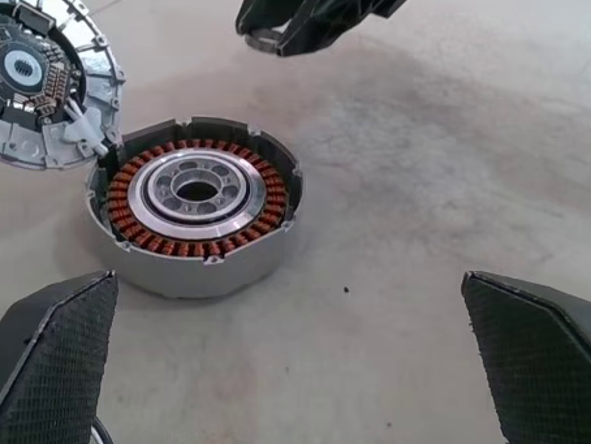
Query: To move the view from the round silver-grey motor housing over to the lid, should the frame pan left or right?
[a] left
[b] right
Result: [a]
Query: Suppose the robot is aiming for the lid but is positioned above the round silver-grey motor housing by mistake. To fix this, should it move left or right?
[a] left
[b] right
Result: [a]
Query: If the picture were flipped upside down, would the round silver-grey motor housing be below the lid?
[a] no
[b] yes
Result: [a]
